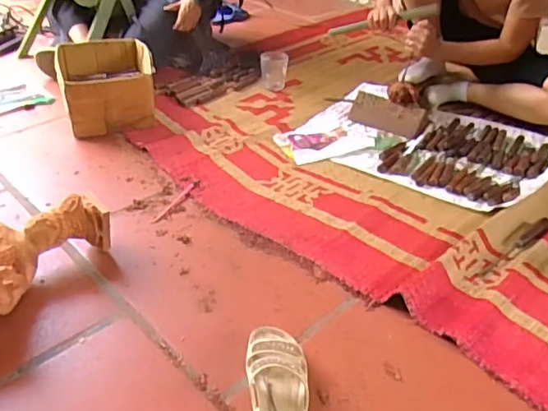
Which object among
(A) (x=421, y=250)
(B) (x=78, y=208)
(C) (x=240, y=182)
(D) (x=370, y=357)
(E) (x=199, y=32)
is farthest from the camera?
(E) (x=199, y=32)

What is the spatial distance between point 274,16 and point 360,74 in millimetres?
635

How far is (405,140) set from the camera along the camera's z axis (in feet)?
4.630

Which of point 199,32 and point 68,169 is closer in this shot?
point 68,169

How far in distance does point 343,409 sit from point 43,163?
3.040 feet

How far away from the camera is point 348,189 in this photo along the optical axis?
1.212 meters

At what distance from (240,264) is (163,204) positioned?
26.1 centimetres

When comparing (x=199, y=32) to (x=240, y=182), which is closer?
(x=240, y=182)

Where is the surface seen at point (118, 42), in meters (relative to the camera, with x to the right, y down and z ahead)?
(-0.465, -0.489, 1.573)

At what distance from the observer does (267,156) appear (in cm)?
133.5

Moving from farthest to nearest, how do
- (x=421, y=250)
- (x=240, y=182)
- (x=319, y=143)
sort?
(x=319, y=143)
(x=240, y=182)
(x=421, y=250)

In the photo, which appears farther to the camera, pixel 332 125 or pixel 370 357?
pixel 332 125

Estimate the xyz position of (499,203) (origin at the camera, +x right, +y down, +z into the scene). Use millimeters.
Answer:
(500, -5, 1168)

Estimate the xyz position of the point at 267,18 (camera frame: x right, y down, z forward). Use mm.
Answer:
(-28, -790, 2220)

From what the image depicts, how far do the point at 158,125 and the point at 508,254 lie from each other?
0.927 metres

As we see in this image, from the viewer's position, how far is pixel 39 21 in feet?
5.924

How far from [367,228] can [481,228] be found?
23.0cm

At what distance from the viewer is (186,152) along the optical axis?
4.363ft

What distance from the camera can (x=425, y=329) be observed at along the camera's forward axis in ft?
2.915

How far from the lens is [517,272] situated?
39.69 inches

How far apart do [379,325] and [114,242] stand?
537mm

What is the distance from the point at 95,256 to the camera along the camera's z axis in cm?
102.5

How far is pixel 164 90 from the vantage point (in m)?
1.596
